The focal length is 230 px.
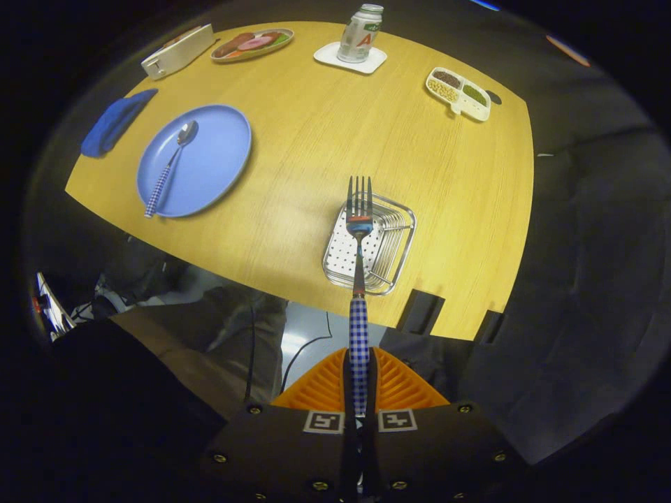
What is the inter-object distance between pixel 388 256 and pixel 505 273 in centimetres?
23.1

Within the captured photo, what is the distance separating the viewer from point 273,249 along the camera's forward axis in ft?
1.01

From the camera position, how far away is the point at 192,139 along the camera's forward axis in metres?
0.28

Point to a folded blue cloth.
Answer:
[115, 122]

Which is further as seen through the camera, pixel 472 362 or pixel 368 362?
pixel 472 362

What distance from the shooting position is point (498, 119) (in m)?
0.33

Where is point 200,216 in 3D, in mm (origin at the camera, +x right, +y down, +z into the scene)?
(-205, -61, 300)

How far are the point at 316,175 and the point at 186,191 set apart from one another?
20.1cm

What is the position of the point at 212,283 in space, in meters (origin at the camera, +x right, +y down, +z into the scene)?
(-0.548, 0.157, 0.907)

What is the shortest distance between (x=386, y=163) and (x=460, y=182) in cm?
13.0

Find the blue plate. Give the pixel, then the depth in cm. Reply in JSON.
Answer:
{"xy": [217, 150], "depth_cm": 28.6}

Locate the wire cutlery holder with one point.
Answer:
(391, 244)

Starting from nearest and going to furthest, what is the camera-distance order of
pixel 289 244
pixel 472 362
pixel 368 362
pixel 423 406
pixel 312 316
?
pixel 423 406 → pixel 368 362 → pixel 289 244 → pixel 472 362 → pixel 312 316

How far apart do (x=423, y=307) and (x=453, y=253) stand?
10.7 cm

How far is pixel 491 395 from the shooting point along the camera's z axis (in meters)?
0.46

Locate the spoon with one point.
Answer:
(169,168)

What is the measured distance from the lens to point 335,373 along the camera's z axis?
0.10 meters

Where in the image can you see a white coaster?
(368, 66)

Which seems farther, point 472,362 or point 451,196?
point 472,362

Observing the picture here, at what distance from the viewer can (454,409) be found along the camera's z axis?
0.06 m

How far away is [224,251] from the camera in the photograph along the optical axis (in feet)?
0.99

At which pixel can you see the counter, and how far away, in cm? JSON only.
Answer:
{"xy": [300, 147], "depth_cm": 30.6}

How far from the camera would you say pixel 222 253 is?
30.3cm
